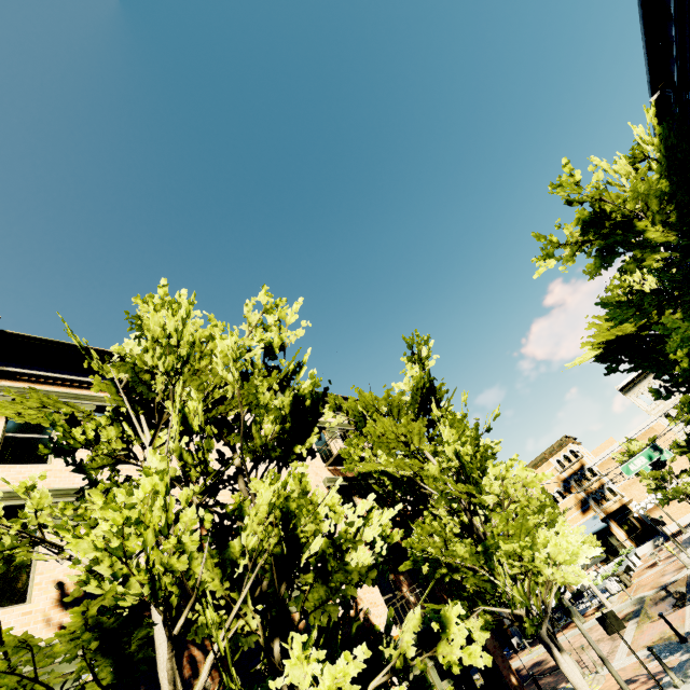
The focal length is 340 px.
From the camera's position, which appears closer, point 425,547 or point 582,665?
point 425,547

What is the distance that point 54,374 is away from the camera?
996cm

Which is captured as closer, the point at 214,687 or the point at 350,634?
the point at 350,634

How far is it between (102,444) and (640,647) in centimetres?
2045

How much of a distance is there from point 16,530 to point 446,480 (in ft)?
26.5

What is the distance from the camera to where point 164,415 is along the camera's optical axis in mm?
6434

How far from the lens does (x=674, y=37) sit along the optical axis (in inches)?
364

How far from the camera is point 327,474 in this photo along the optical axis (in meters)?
14.1

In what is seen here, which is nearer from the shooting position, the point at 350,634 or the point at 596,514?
the point at 350,634

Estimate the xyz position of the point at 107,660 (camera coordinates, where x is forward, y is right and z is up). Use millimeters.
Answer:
(3172, -2186, -2899)

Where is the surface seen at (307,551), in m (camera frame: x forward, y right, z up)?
(4.62, -0.50, -2.77)

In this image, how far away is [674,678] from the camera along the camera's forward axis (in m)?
9.30

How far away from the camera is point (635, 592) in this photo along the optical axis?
2178 centimetres

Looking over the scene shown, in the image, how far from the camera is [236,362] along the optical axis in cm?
608

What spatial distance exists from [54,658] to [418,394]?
10.6 m

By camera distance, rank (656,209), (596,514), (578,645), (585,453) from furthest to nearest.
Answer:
1. (585,453)
2. (596,514)
3. (578,645)
4. (656,209)

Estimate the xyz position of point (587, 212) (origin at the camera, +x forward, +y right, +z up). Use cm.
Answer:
(880, 617, 337)

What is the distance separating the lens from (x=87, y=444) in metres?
6.11

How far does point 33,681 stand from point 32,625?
501 centimetres

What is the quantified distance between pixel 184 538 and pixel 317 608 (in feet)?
7.84

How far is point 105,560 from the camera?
134 inches

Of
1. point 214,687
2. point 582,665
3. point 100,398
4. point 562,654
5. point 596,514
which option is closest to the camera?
point 214,687

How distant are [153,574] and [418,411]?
1039 cm
